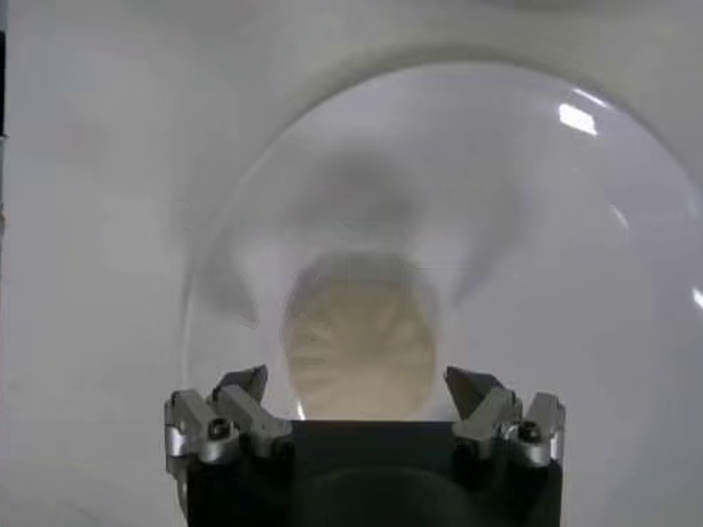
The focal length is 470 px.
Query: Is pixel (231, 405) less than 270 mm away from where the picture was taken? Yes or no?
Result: yes
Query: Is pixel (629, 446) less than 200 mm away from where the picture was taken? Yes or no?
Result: no
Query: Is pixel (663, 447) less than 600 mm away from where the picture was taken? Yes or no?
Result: yes
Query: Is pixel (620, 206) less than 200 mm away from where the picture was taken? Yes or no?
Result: no
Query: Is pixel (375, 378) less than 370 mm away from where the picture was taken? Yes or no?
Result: yes
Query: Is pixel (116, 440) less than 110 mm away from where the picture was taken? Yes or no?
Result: no
